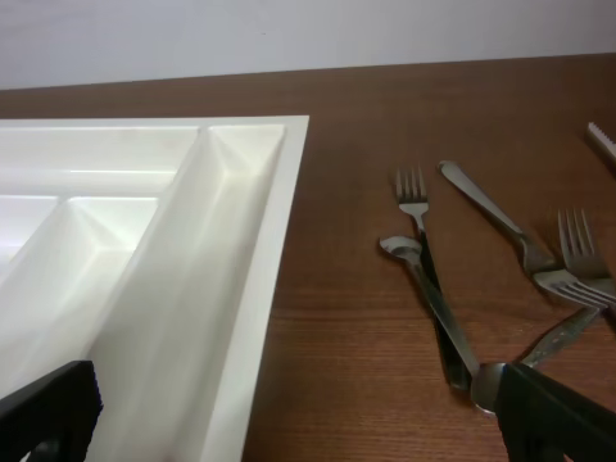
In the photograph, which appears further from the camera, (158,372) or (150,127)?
(150,127)

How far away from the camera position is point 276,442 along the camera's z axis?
0.216 m

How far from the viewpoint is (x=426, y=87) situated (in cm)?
50.4

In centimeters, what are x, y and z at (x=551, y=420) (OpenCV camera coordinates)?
(4.4, 3.4, 7.7)

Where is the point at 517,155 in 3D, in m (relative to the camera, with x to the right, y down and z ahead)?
(0.194, -0.070, 0.390)

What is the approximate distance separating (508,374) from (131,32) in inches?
24.17

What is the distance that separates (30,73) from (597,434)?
2.433ft

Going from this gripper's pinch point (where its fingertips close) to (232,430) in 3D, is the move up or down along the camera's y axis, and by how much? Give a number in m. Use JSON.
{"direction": "down", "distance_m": 0.050}

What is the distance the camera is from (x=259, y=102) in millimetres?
502

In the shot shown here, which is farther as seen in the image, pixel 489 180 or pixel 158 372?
pixel 489 180

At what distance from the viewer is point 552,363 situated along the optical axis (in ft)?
0.792

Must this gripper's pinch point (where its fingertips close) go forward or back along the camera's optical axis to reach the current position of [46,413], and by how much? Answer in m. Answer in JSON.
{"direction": "back", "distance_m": 0.020}

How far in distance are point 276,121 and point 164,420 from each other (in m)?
0.247

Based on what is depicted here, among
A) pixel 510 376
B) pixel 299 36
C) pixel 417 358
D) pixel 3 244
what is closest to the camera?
pixel 510 376

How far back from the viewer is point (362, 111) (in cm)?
47.0

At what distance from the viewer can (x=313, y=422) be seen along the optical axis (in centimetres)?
22.2

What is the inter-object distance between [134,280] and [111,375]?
56mm

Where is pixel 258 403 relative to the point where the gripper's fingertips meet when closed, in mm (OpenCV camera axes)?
(-24, 61, 136)

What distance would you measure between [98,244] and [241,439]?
0.219m

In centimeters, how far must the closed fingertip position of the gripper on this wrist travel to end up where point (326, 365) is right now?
15.8

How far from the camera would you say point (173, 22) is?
0.540 m

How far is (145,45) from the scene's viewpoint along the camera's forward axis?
1.836 ft

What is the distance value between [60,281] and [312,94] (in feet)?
1.140

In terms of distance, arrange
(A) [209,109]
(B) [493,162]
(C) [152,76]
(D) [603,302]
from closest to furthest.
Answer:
(D) [603,302] → (B) [493,162] → (A) [209,109] → (C) [152,76]

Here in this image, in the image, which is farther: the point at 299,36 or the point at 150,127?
the point at 299,36

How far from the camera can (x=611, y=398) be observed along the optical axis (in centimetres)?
22.5

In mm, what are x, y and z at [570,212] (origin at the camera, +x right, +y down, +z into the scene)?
(205, -15, 331)
